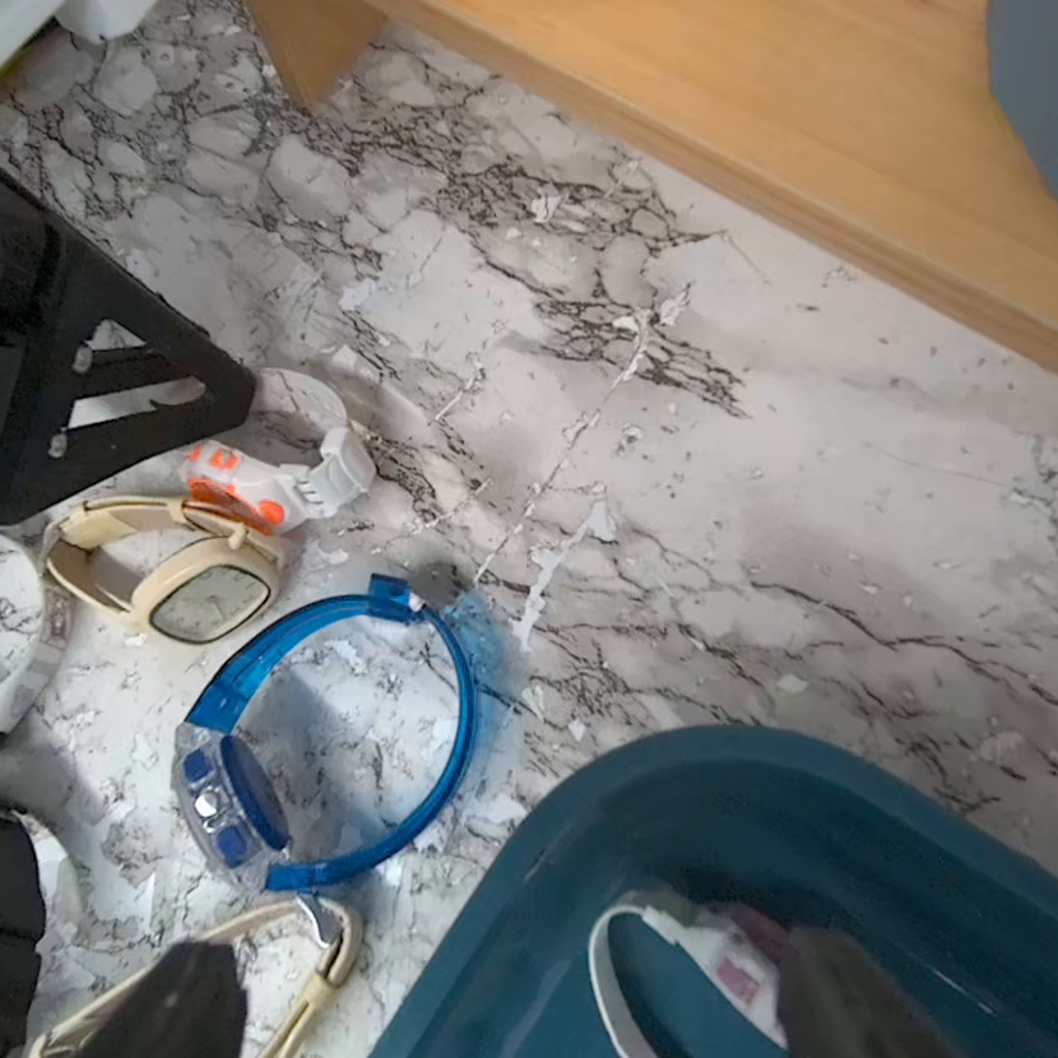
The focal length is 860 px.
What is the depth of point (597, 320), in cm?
26.2
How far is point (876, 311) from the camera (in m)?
0.248
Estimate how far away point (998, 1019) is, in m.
0.184
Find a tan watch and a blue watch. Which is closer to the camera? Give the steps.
Tan watch: at (216, 583), depth ≈ 24.0 cm
Blue watch: at (233, 816), depth ≈ 20.0 cm
Depths: 20.0 < 24.0
Closer to the camera: blue watch
